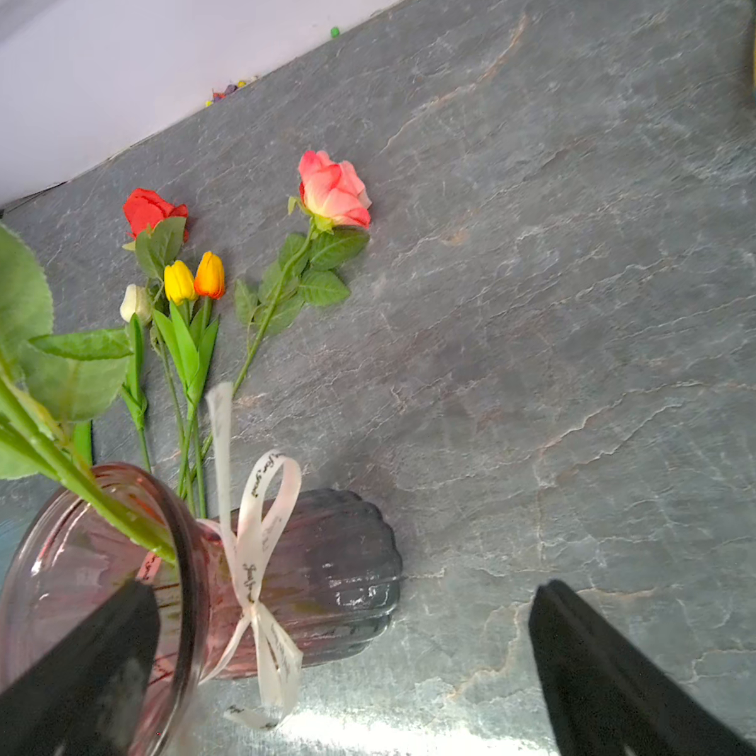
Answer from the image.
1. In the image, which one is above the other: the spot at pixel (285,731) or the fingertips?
the fingertips
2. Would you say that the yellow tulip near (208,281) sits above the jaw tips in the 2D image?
yes
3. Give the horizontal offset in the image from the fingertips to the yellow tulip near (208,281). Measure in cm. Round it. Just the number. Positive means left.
14
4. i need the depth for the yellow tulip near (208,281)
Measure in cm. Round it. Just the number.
44
